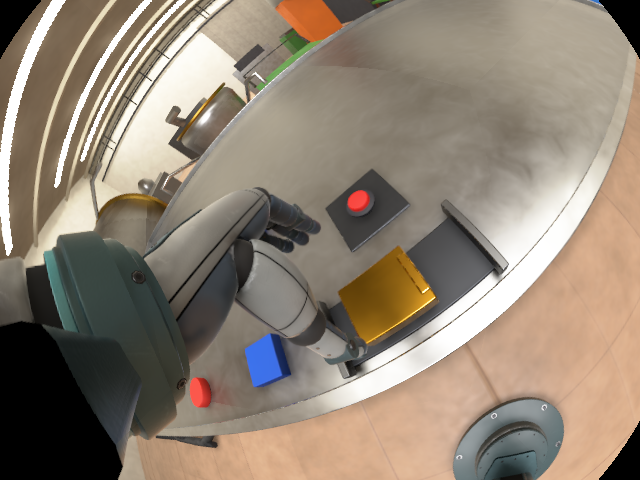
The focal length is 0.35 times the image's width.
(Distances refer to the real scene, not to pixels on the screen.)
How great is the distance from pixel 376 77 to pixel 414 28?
0.40 meters

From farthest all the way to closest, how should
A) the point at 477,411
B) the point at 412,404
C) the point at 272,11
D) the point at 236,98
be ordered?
the point at 272,11
the point at 236,98
the point at 412,404
the point at 477,411

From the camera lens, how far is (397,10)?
2.303 feet

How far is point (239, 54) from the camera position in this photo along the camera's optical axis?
5809mm

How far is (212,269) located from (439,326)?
0.21 m

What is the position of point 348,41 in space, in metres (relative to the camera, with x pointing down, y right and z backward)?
(-0.961, 0.138, -0.762)

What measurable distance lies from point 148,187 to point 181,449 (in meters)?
5.93

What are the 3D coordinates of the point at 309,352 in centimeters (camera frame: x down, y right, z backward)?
(14.8, -1.4, -26.5)

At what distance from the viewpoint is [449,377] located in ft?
2.45

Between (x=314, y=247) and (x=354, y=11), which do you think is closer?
(x=314, y=247)

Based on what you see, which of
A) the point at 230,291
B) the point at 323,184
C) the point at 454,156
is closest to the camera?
the point at 230,291

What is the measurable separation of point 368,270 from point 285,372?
0.18 m

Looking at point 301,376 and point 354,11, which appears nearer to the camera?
point 301,376

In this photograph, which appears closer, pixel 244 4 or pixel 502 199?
pixel 502 199

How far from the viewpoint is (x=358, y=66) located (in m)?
0.55

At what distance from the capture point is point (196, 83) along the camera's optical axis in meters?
6.01

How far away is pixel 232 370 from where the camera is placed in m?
0.33

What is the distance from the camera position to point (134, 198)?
1923 millimetres

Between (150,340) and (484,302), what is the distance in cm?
21.4

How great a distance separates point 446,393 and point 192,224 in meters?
1.14

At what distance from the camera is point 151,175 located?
7657 millimetres

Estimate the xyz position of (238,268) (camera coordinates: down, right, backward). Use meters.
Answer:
(0.010, -0.030, -0.077)

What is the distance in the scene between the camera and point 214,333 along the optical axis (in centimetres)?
6.2
